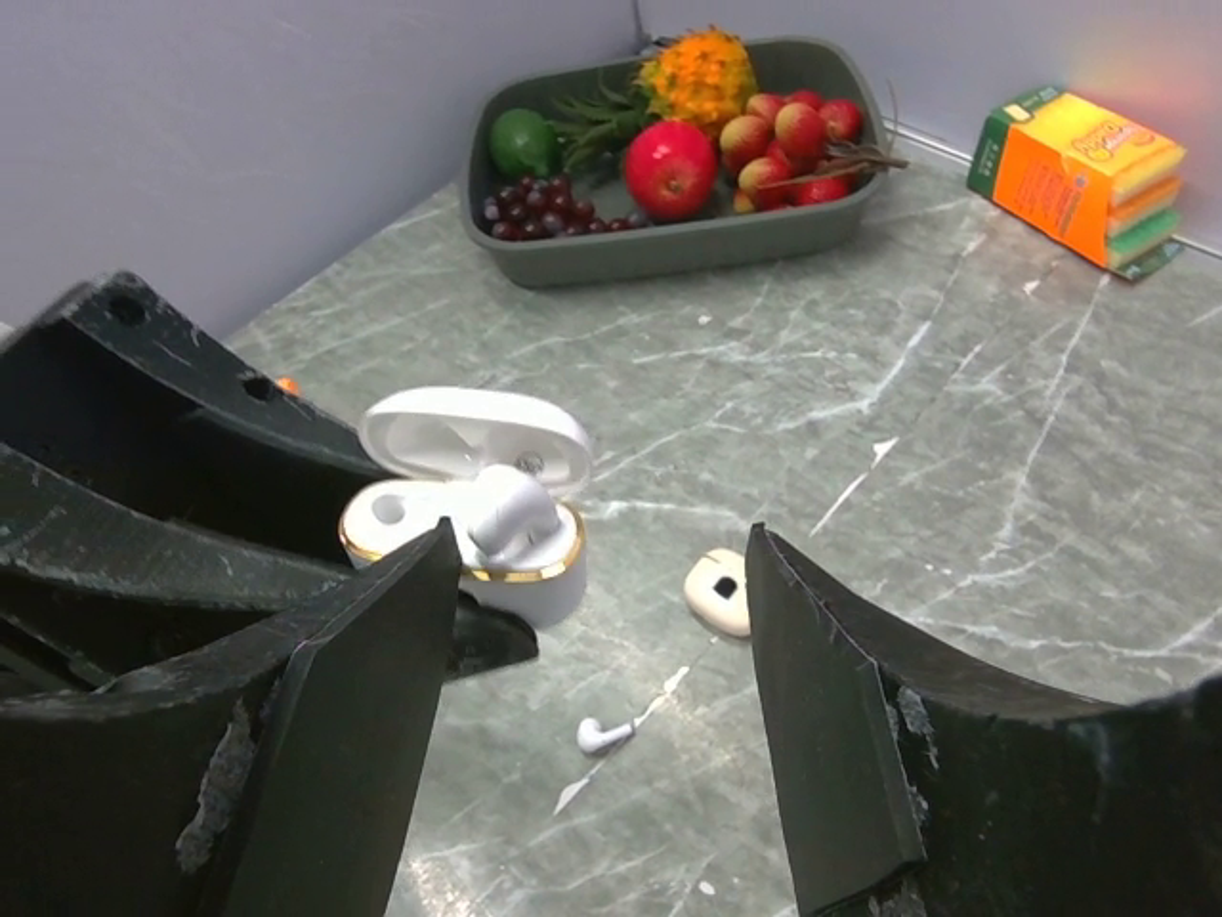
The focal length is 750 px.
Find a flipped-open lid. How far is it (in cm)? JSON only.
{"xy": [440, 434], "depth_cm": 16.5}
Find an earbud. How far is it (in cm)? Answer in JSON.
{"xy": [524, 507], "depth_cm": 15.2}
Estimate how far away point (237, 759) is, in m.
0.07
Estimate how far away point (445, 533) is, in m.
0.14
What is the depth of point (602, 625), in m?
0.47
